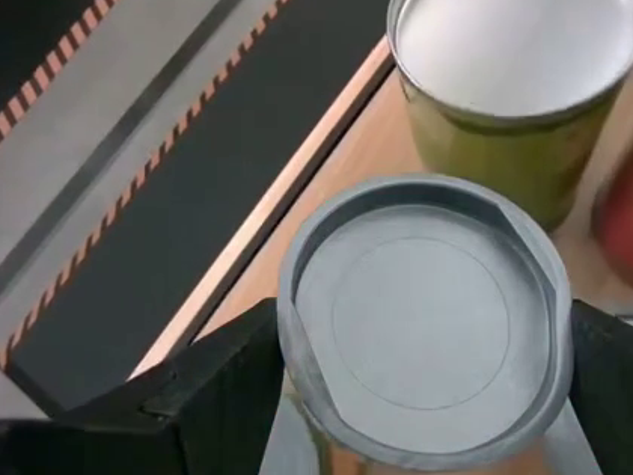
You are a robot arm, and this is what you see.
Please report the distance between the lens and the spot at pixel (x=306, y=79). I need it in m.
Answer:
The camera is 1.349 m from the spot at pixel (x=306, y=79).
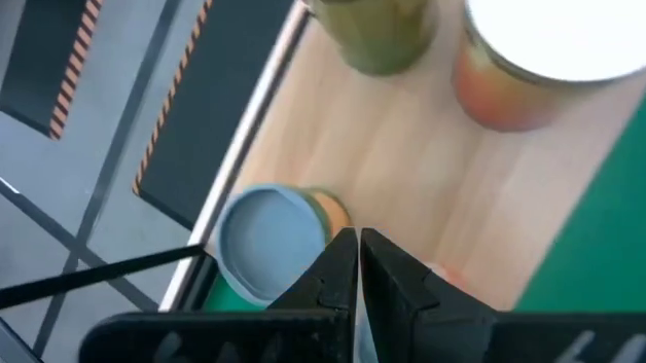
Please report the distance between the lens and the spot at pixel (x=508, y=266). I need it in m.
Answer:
The camera is 0.188 m from the spot at pixel (x=508, y=266).
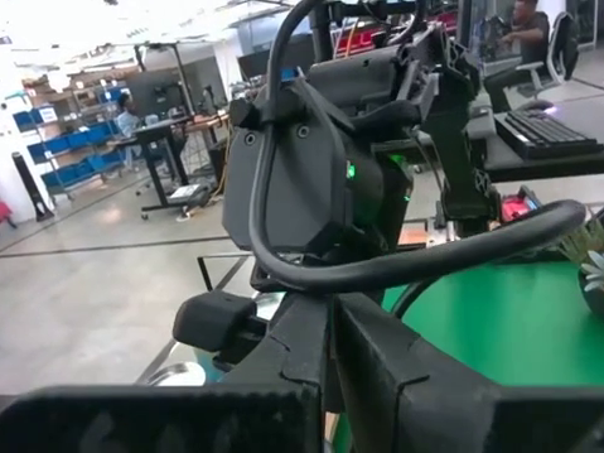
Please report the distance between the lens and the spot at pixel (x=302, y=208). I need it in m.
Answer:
The camera is 0.170 m from the spot at pixel (x=302, y=208).
